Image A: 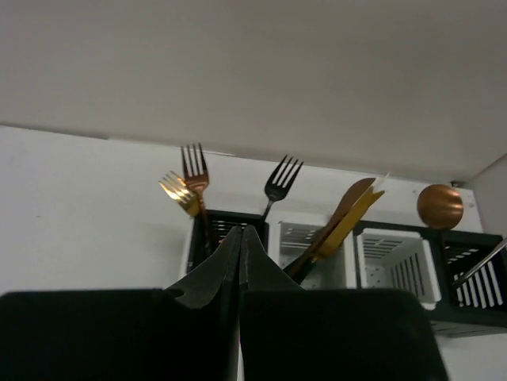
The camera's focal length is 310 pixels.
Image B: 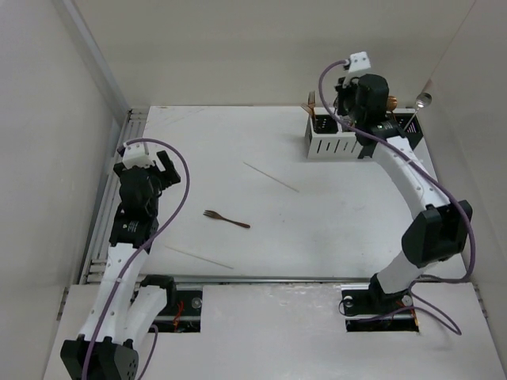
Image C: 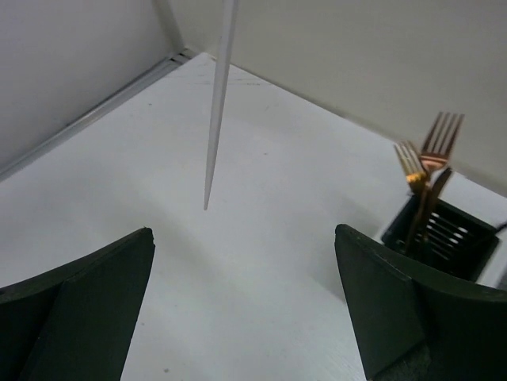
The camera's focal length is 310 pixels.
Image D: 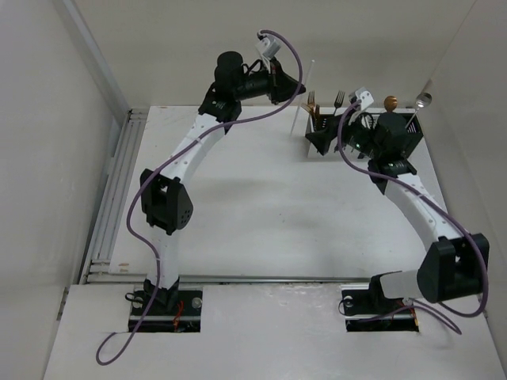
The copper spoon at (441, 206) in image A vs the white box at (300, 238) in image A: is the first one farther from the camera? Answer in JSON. {"answer": false}
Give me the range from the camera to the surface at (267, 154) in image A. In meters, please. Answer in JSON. {"answer_m": 0.554}
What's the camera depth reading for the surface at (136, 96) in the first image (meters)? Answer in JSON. {"answer_m": 0.455}
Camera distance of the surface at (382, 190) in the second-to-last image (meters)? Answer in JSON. {"answer_m": 0.485}
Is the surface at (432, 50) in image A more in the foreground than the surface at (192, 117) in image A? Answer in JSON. {"answer": true}
